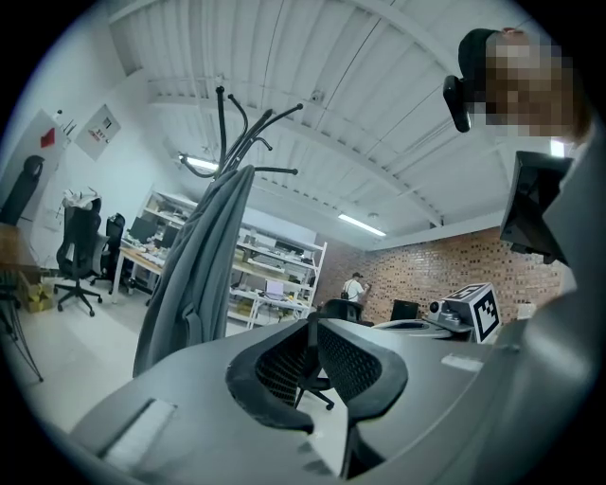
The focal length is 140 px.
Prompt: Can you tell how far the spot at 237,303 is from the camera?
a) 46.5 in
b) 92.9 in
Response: b

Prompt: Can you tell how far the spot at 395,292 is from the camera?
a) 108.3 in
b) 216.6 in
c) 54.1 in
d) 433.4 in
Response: a

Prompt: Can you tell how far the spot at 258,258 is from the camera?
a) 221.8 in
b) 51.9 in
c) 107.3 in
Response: c

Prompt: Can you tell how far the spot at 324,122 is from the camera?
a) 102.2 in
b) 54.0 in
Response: b

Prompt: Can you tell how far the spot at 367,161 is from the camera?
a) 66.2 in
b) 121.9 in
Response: a

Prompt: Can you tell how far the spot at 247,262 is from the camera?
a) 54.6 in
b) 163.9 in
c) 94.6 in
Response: c

